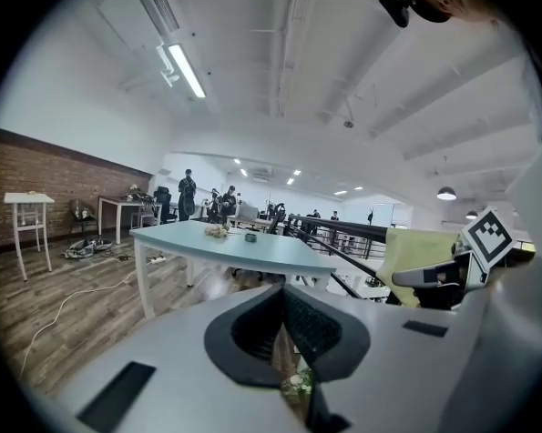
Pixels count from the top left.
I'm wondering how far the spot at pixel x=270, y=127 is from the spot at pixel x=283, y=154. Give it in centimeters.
77.8 centimeters
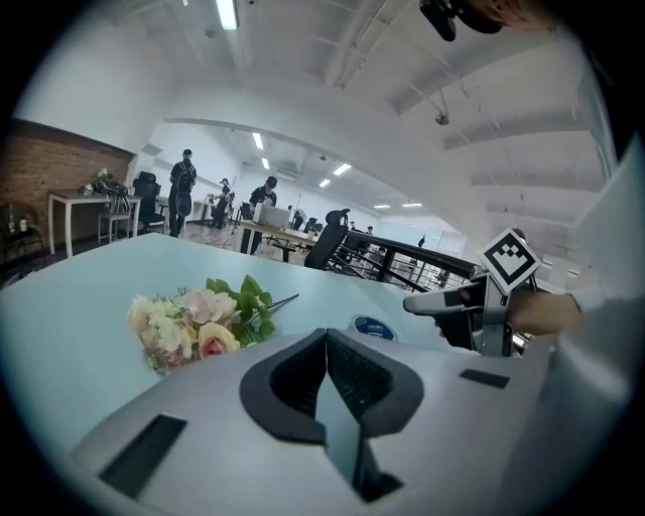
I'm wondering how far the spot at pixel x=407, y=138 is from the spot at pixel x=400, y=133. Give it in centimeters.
17.9 centimeters
